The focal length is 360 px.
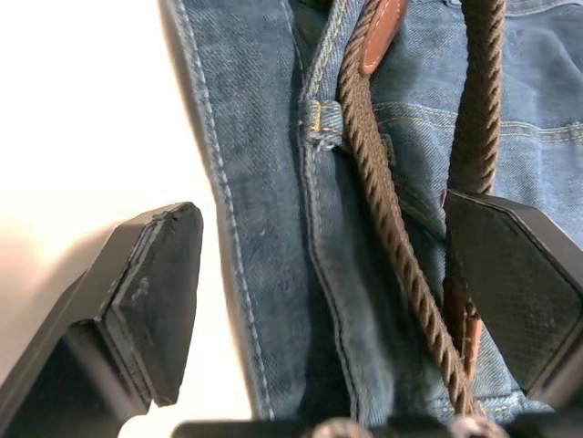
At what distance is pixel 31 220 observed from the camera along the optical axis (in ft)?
0.269

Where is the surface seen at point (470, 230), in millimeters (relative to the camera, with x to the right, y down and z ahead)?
(43, 3, 87)

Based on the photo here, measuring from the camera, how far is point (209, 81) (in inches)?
4.23

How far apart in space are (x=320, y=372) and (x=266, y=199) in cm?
5.0

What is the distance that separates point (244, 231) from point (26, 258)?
0.051m

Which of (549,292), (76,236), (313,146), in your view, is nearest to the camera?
(549,292)

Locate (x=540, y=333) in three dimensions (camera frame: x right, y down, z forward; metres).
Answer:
(0.046, 0.022, 0.066)

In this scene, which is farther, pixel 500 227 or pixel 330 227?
pixel 330 227

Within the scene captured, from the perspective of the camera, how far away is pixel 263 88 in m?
0.110

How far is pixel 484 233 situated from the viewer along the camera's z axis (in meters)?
0.082

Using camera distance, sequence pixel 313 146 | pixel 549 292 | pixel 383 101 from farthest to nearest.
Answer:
pixel 383 101
pixel 313 146
pixel 549 292

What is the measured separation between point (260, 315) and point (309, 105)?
64 millimetres

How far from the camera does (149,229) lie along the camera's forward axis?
0.072m

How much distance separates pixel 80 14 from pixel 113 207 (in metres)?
0.057

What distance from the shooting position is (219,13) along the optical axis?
0.112m

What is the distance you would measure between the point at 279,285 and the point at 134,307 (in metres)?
0.047

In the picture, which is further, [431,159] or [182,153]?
[431,159]

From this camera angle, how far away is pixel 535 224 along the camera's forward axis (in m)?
0.071

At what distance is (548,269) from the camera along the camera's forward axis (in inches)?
2.46

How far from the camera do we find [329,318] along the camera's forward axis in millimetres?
100

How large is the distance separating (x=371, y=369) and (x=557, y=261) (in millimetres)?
54

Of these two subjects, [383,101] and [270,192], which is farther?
[383,101]

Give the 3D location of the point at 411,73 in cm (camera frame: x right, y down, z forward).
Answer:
(4.9, -5.9, 14.7)
